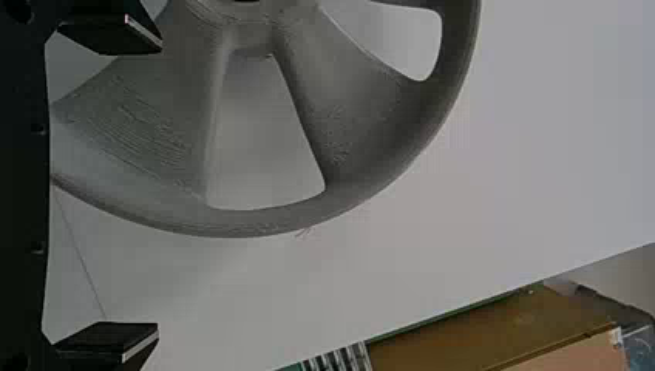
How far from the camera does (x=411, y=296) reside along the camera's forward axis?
0.31 meters

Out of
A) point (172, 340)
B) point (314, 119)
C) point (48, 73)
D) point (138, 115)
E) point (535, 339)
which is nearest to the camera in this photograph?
point (138, 115)

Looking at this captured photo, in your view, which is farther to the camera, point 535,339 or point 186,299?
point 535,339

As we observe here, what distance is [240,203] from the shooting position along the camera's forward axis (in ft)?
0.94

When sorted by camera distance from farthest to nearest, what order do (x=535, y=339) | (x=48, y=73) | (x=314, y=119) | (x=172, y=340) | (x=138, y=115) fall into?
(x=535, y=339), (x=172, y=340), (x=48, y=73), (x=314, y=119), (x=138, y=115)

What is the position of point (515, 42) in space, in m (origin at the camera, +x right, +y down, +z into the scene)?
(0.166, -0.130, 0.295)

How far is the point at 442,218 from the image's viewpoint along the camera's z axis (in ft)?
1.01

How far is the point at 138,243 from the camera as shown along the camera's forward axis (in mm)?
280

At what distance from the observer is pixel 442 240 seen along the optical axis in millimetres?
310

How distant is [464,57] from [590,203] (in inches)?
9.03

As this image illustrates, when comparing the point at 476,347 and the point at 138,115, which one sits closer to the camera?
the point at 138,115

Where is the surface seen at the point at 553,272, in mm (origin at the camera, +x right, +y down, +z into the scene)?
(222, 83, 326)

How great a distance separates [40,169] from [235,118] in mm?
211

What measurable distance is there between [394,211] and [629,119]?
244 millimetres

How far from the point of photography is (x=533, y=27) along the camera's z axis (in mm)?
295

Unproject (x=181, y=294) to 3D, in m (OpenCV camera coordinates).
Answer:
(-0.129, 0.092, 0.289)

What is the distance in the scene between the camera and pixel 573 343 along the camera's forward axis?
1.03 metres

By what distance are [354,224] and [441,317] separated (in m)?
1.17

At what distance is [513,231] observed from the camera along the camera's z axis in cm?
31.6

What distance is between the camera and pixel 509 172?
30.9 centimetres

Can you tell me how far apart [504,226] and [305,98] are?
23.1 cm

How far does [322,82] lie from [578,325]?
1.33 metres

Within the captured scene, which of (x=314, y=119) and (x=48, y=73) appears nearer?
(x=314, y=119)
